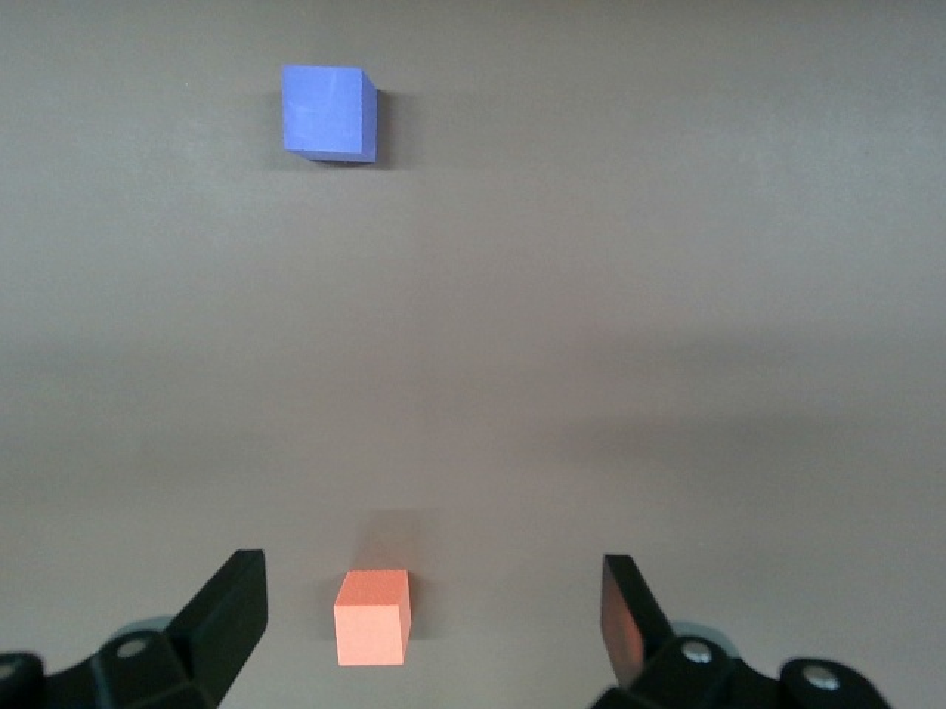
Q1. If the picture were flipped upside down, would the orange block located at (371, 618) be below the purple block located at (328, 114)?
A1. no

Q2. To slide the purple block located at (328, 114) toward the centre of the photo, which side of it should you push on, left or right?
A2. left

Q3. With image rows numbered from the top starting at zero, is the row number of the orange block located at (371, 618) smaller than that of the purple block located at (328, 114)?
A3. no

